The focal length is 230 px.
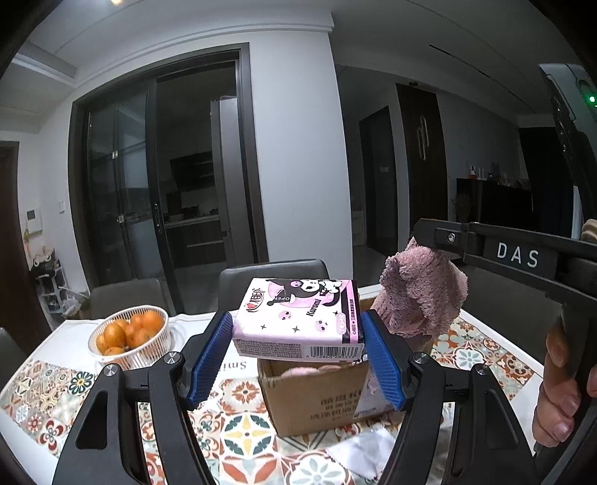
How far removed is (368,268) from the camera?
9.323ft

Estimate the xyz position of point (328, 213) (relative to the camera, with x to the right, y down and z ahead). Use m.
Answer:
(0.222, -0.267, 1.515)

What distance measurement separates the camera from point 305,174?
55.85 inches

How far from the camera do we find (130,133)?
1.21 metres

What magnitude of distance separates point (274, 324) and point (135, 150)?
1817 mm

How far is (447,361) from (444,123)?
3.15 meters

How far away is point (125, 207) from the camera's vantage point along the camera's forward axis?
1.36m

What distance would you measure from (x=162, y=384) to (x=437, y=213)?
10.212 ft

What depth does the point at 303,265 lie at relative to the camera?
0.76 meters

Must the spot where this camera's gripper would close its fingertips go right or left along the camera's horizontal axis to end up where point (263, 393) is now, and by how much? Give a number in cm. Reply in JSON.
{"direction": "left", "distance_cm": 3.8}

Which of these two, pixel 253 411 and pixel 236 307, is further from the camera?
pixel 236 307

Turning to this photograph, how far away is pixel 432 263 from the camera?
0.13m

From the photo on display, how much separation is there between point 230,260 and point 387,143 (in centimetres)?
248.4

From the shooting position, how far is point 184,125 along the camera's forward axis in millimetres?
2735

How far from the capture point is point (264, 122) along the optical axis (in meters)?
1.29

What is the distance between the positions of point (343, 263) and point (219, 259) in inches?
88.77

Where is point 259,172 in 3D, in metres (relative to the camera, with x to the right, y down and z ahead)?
(-0.226, -0.512, 1.373)

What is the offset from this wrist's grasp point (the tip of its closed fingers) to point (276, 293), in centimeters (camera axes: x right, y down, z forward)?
(-1.1, -1.1, 0.5)

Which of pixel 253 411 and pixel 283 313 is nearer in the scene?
pixel 283 313

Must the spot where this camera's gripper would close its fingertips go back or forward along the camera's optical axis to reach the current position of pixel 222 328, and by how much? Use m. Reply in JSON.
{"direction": "back", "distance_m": 0.027}

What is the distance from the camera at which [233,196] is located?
1543mm

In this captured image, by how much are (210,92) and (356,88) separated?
1956 mm

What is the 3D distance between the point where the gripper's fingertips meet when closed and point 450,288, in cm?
11.8

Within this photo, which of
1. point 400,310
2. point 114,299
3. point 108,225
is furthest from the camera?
point 108,225

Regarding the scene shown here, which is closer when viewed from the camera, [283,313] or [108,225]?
[283,313]

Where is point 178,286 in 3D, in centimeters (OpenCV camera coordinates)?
(-91.1, 25.4, 160.3)

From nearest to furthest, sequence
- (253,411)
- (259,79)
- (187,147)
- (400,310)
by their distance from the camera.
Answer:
1. (400,310)
2. (253,411)
3. (259,79)
4. (187,147)
